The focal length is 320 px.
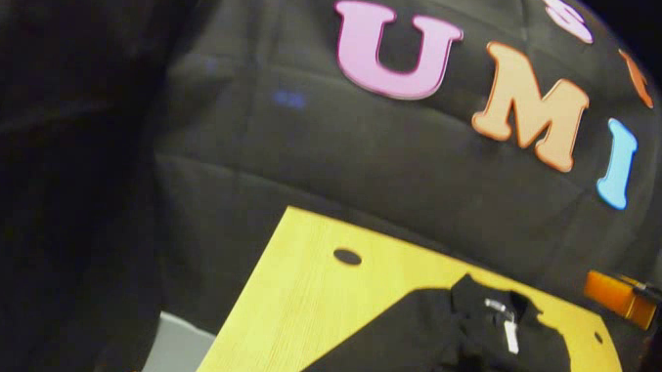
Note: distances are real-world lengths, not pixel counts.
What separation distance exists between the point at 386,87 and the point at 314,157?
0.295 m

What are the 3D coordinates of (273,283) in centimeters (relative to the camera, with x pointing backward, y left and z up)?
(-39.6, 7.5, -15.0)

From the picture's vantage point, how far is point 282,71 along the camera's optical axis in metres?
0.782

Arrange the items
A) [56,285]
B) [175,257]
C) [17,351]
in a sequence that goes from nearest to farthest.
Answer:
[17,351] < [56,285] < [175,257]

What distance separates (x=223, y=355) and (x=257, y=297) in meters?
0.113

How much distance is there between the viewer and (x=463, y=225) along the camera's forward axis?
2.700ft

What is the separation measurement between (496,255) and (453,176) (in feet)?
1.008

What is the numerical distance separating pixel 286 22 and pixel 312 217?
0.608m

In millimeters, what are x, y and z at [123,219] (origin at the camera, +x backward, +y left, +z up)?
(-613, 486, -72)

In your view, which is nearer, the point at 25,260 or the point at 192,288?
the point at 25,260

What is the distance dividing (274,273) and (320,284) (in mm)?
70

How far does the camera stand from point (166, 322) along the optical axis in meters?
0.986

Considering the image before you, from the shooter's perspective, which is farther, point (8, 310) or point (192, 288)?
point (192, 288)

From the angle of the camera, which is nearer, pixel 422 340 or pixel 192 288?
pixel 422 340

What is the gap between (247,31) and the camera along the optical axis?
0.756 metres

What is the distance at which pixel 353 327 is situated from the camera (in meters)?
0.358

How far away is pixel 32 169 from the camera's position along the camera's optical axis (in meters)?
0.286

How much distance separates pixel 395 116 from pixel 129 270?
846mm

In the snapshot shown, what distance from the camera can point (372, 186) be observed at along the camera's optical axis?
83.2cm

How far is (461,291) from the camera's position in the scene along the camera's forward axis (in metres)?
0.503

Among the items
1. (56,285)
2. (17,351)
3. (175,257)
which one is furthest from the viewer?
(175,257)

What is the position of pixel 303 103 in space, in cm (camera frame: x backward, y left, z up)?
(-79.6, 5.8, 24.6)

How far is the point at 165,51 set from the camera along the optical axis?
0.652 m
